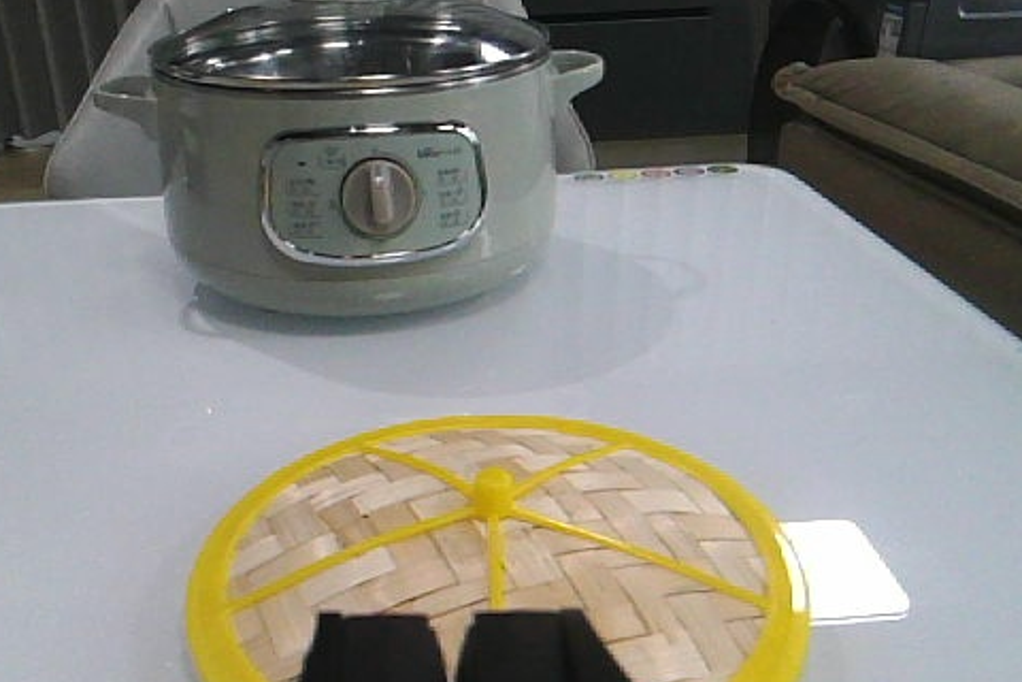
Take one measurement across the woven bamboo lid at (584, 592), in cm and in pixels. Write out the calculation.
Physical size: about 21.4 cm
Endpoints: (193, 580), (804, 600)
Size in pixels = sqrt((804 - 193)^2 + (600 - 580)^2) = 611 px
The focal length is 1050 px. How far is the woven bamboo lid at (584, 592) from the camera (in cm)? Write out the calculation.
Distance = focal length * physical size / size in pixels = 1050 * 21.4 / 611 = 36.8 cm
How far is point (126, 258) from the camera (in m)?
0.732
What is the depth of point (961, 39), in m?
1.725
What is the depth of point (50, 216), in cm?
81.6
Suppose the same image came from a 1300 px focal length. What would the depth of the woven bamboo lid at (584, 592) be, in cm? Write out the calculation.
Distance = focal length * physical size / size in pixels = 1300 * 21.4 / 611 = 45.5 cm
